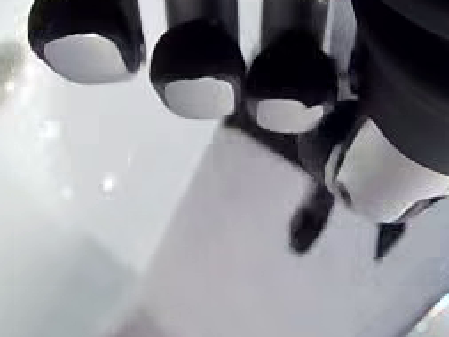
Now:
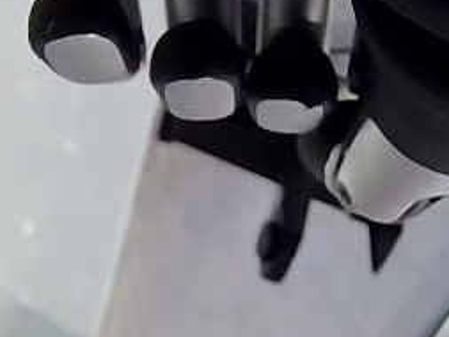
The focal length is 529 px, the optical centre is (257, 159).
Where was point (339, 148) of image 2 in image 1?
on the gripper
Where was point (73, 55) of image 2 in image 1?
on the gripper
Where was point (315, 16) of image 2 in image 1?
on the gripper
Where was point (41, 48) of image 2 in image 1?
on the gripper
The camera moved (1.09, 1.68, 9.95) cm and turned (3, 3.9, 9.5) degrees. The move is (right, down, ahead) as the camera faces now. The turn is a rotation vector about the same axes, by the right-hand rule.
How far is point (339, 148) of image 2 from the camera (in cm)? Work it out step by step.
In image 1: it moves with the camera, so can't triangulate
Depth by eye ≈ 11.2 cm
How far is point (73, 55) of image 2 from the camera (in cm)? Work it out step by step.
In image 1: it moves with the camera, so can't triangulate
Depth by eye ≈ 10.6 cm
